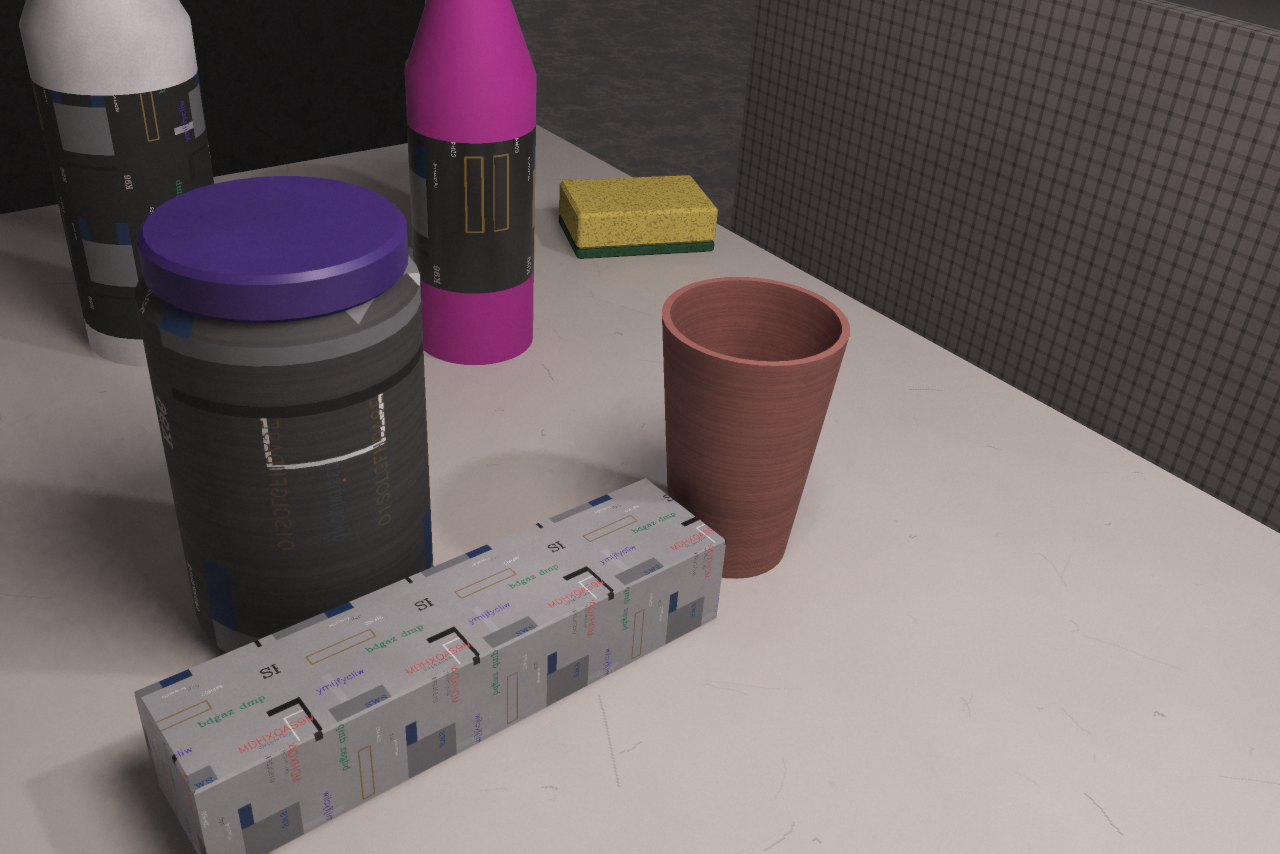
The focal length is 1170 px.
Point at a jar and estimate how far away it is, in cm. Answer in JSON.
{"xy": [287, 396], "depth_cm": 34.1}
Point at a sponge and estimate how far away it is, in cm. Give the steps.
Pixel: (636, 216)
Opposite edges: (559, 220), (717, 213)
Apparent size = √((717 - 559)² + (220 - 213)²) = 158 px
True size ≈ 9.6 cm
Distance from the camera = focal length · true size / apparent size = 1170 · 9.6 / 158 = 71.1 cm
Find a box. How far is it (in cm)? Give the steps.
Pixel: (423, 668)
Opposite edges: (161, 788), (724, 553)
Apparent size = √((724 - 161)² + (788 - 553)²) = 610 px
True size ≈ 19.7 cm
Distance from the camera = focal length · true size / apparent size = 1170 · 19.7 / 610 = 37.8 cm
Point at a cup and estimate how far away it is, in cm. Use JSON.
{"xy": [747, 407], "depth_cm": 40.9}
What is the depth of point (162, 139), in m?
0.52
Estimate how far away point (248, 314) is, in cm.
32.9
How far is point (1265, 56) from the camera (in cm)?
68.0
